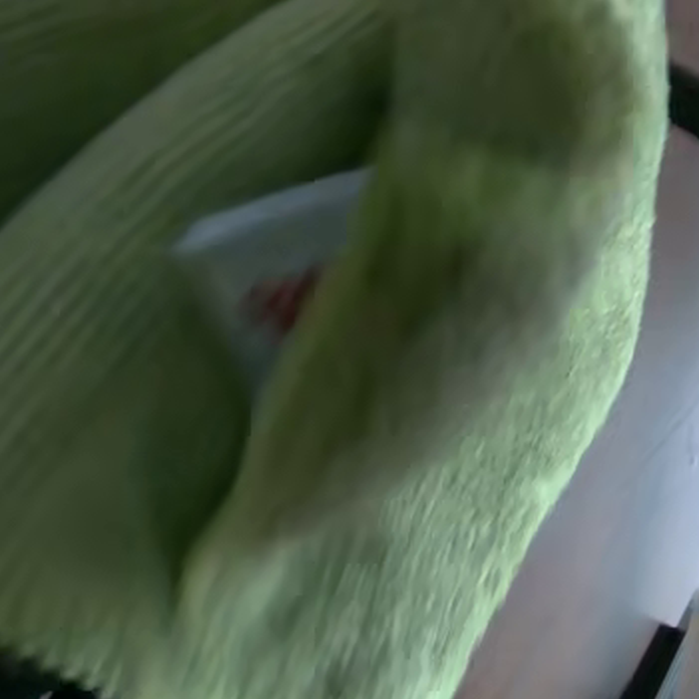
For a straight-on approach to the cloth at column 72, row 564, shift the end effector 41 mm to the left and 18 mm up.
The camera is separated from the cloth at column 72, row 564 by 73 mm.
